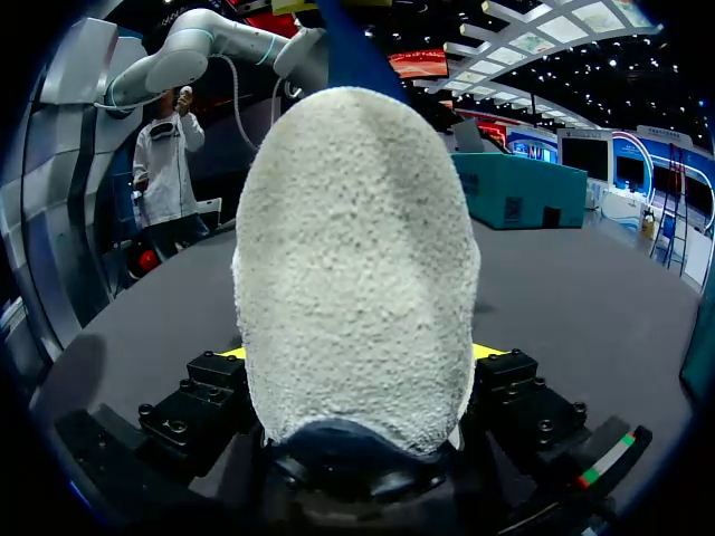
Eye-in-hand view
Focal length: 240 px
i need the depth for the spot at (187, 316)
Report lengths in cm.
18.1 cm.

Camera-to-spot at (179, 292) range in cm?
22.6 cm.

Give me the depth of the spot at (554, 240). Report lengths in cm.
32.1 cm.

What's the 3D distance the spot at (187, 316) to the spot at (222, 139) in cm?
287.1 cm.

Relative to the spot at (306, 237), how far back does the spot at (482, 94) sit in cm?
458.8 cm.

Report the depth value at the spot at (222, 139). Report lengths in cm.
218.3 cm.

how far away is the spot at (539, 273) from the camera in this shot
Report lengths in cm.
22.6 cm.

